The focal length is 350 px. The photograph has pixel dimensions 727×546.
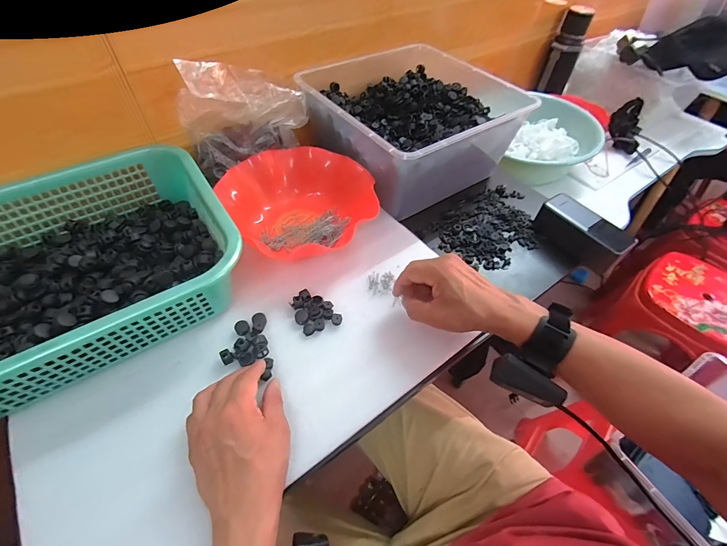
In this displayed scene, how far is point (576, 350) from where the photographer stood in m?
0.35

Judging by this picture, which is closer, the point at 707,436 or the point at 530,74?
the point at 707,436

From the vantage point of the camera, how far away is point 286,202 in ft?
1.85

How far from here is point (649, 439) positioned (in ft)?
1.07

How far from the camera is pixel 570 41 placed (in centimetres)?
91.7

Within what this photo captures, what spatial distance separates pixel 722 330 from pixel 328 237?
1015 millimetres

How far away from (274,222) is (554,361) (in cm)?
42.1

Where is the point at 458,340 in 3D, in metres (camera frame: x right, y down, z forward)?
(0.115, 0.082, 0.424)

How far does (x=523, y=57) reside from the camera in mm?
994

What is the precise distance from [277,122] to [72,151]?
0.49 m

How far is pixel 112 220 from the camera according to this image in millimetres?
502

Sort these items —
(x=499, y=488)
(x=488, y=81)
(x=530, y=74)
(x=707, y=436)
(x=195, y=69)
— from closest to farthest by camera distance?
(x=707, y=436)
(x=499, y=488)
(x=195, y=69)
(x=488, y=81)
(x=530, y=74)

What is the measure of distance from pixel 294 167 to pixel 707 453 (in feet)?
1.92

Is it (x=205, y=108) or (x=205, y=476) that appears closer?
(x=205, y=476)

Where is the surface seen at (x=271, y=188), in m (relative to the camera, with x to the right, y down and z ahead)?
(-0.150, -0.136, 0.564)

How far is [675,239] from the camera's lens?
1.10 meters

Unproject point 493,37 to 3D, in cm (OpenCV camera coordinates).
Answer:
(37.5, -67.9, 100.5)

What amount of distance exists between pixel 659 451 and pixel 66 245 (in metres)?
0.69

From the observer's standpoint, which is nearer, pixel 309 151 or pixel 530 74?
pixel 309 151

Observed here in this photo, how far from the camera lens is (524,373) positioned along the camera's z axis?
14.18 inches

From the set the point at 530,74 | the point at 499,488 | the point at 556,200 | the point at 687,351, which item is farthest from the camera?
the point at 530,74

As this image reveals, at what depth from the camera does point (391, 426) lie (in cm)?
49.5

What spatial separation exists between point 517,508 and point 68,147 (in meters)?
0.98
